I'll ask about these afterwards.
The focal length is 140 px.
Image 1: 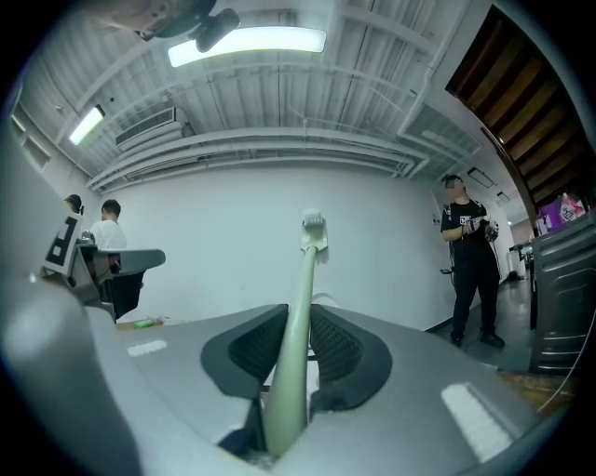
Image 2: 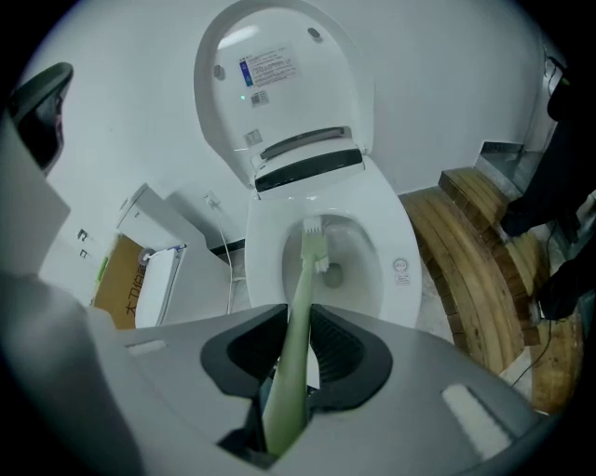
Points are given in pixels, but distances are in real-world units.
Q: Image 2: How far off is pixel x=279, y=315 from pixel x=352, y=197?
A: Somewhere around 30 cm.
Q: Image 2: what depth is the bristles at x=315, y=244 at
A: It's roughly 22 cm from the lens.
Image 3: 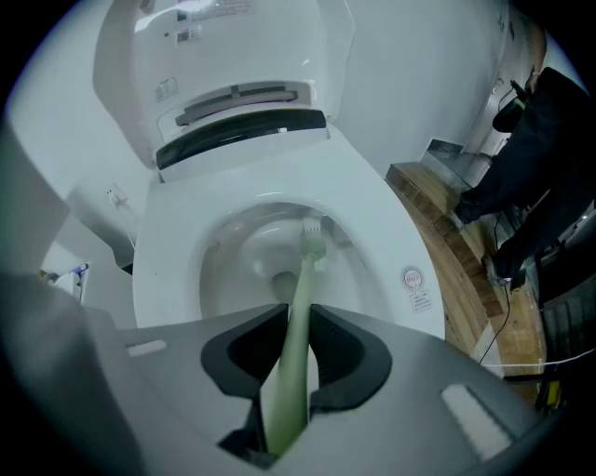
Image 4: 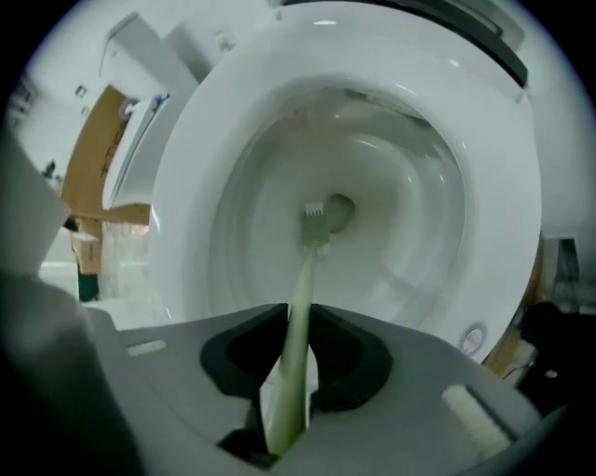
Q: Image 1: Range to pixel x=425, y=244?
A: Somewhere near 149 cm.
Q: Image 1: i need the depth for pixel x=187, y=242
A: I'd estimate 127 cm.
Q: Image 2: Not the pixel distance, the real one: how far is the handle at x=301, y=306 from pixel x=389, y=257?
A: About 20 cm, straight-line.
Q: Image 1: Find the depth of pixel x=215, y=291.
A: Estimated at 114 cm.
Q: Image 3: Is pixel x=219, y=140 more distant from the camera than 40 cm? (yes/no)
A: no
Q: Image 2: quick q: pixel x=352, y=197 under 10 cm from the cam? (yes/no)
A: no
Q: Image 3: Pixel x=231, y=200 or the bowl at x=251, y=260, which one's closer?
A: Pixel x=231, y=200 is closest.
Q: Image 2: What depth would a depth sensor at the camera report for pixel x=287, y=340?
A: About 9 cm from the camera.
